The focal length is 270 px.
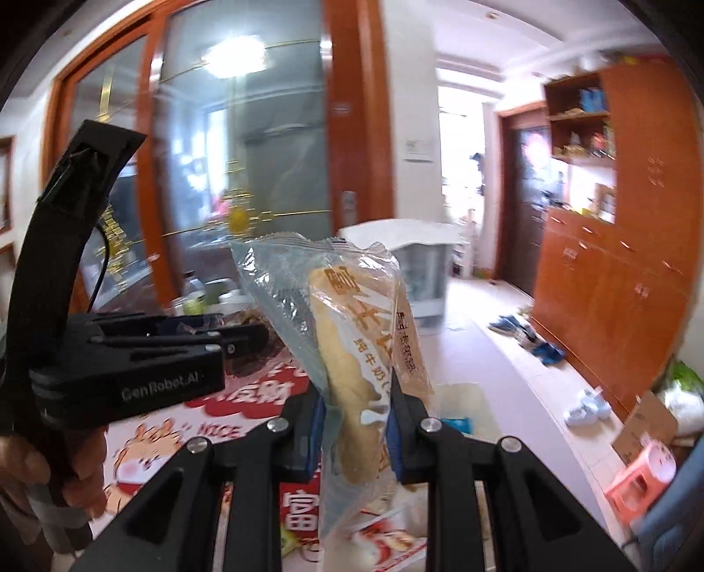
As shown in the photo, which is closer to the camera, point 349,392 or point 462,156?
point 349,392

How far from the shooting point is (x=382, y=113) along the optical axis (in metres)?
0.593

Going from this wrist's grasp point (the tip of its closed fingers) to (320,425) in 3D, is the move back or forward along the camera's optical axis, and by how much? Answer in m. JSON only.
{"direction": "back", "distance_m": 0.042}

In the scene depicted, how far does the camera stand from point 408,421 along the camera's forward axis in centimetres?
8.2

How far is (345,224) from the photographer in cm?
75.0

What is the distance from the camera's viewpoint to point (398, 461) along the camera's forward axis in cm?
6.9

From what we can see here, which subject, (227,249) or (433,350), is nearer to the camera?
(433,350)

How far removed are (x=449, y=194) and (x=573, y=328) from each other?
2.109 metres

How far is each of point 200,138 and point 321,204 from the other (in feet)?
1.538

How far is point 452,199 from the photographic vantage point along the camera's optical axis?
289.1cm

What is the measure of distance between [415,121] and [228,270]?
2.370ft

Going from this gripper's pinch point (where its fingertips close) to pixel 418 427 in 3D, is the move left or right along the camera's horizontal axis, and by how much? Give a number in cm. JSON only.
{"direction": "right", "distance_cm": 1.9}

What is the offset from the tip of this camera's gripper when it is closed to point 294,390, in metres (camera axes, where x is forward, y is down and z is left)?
(0.399, 0.146, 0.122)

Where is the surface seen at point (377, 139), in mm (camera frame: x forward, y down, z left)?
(628, -440, -67)

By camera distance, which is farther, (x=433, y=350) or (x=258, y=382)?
(x=433, y=350)

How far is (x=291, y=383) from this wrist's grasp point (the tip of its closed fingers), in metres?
0.458

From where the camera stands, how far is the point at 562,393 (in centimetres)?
122.3

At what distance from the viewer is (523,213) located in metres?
2.442

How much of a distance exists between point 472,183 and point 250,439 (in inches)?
132.45

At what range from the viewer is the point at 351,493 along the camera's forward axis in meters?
0.104

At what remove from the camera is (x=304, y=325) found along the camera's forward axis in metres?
0.099

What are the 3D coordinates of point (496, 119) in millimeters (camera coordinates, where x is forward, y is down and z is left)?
(2182, -2062, -1620)

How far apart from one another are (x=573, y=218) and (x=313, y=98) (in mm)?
1745

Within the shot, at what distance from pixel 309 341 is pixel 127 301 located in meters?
1.885

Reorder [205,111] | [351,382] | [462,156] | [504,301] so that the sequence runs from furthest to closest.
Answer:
[462,156] > [504,301] > [205,111] > [351,382]

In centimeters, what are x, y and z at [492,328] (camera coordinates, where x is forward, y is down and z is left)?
(199.2, 21.5, -114.0)

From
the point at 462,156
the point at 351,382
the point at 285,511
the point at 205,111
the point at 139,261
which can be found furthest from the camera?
the point at 462,156
